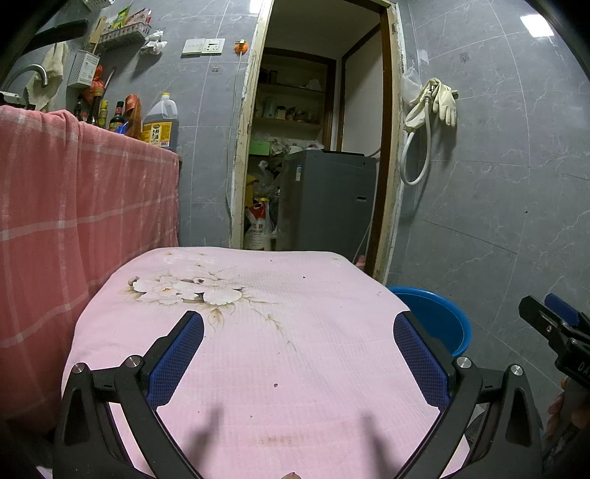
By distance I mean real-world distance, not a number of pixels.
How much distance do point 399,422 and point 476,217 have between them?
0.845m

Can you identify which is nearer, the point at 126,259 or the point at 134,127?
the point at 126,259

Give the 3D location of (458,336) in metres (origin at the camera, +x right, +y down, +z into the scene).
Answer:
(0.370, 0.201, 0.390)

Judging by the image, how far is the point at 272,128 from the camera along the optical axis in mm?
1946

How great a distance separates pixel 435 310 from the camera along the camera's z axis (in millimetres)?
494

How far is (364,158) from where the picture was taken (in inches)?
51.75

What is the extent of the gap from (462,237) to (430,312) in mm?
443

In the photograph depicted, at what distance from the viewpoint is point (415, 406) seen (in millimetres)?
138

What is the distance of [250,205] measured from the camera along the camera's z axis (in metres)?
1.780

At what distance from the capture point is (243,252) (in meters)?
0.479

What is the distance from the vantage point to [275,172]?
68.13 inches

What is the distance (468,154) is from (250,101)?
0.896m

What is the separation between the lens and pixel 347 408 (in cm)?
13.8

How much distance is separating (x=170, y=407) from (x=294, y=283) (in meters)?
0.258

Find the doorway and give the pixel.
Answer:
[316,147]

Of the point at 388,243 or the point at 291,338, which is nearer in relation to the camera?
the point at 291,338

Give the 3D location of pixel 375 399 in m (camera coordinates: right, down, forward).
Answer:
(0.065, 0.123, 0.146)

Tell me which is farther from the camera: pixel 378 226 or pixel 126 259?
pixel 378 226
